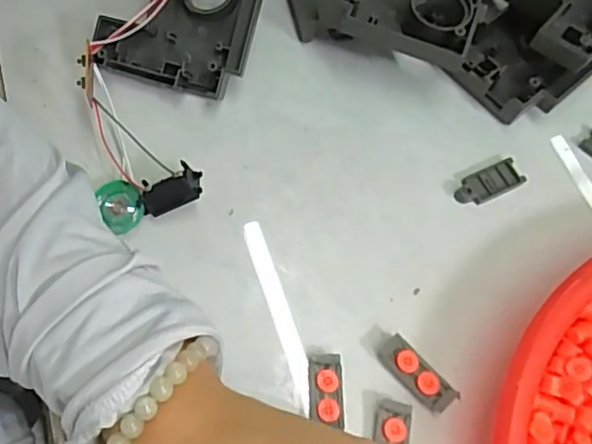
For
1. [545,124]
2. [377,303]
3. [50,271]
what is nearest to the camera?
[50,271]

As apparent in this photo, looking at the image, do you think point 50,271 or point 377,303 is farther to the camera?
point 377,303

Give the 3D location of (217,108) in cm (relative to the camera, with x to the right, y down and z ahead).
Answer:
(-4.4, -6.3, 32.8)

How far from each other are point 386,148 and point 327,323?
99 millimetres

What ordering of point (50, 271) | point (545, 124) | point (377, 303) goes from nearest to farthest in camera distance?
point (50, 271)
point (377, 303)
point (545, 124)

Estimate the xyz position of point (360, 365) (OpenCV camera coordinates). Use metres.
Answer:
(0.027, 0.064, 0.292)

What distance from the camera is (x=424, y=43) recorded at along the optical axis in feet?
1.013

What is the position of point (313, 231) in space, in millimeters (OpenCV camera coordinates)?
(7, 4, 310)

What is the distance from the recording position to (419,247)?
31.6 cm

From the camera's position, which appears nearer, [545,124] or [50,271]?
[50,271]

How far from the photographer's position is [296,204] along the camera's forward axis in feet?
1.036

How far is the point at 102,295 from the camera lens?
0.218 meters

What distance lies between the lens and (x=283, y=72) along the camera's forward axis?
0.343 meters

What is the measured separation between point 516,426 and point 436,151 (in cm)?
13.8

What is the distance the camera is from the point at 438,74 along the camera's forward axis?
0.350 m

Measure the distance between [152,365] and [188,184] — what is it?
10.3 centimetres

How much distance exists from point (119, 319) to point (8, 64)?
7.81 inches

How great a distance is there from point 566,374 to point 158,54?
250 mm

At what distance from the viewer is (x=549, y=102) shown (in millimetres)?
331

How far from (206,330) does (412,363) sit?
0.104m

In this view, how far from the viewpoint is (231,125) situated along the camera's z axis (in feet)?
1.065

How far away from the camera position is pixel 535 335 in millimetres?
275
